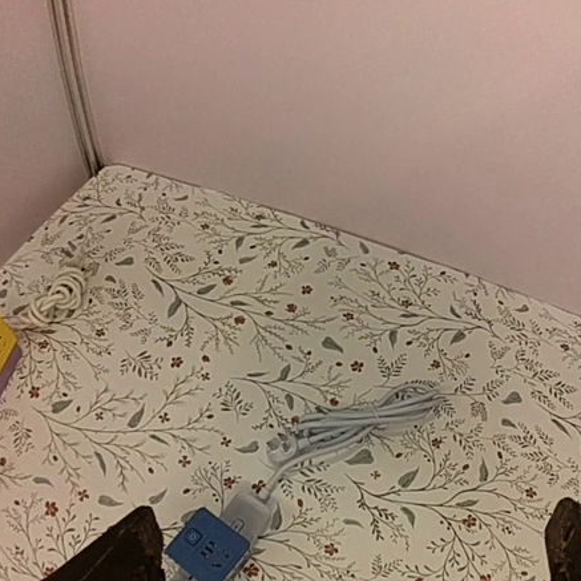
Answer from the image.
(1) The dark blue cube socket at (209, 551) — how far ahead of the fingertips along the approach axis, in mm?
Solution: Approximately 162mm.
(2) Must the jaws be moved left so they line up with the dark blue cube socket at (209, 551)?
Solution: Yes.
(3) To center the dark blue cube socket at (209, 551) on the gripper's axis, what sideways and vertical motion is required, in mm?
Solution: Left: 124mm, down: 259mm.
